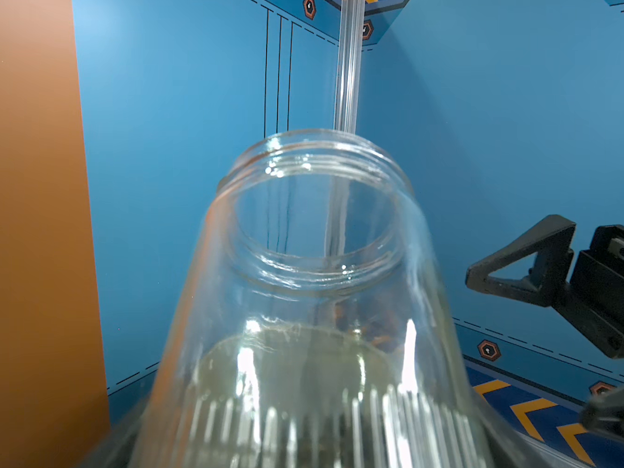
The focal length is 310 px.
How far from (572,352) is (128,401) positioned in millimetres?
821

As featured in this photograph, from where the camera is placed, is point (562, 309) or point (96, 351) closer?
point (562, 309)

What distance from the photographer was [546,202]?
1.982ft

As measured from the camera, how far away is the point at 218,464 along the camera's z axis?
2.36 inches

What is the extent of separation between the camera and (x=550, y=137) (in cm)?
58.3

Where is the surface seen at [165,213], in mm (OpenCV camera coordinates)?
(-233, -31, 497)

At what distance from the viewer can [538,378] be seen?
26.50 inches

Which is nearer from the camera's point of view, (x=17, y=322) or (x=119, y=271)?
(x=17, y=322)

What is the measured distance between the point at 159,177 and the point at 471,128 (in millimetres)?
616

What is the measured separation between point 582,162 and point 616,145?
0.161 feet

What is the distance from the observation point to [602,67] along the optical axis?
0.523 meters

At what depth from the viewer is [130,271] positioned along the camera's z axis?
0.472 meters

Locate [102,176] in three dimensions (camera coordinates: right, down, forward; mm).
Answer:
(-280, -73, 416)

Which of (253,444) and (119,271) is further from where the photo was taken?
(119,271)

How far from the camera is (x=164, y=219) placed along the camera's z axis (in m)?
0.498

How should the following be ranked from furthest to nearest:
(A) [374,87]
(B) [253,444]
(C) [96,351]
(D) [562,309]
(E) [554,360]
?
(A) [374,87], (E) [554,360], (C) [96,351], (D) [562,309], (B) [253,444]

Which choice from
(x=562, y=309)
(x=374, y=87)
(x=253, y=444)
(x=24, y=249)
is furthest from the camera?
(x=374, y=87)

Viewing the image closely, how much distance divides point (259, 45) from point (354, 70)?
0.290 meters

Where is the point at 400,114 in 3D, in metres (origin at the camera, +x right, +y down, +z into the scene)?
(0.214, -0.272, 0.743)

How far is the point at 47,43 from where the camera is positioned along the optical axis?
0.344 m

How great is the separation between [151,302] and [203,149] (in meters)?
0.250

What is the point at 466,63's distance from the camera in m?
0.641

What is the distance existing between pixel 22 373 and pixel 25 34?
0.370 m
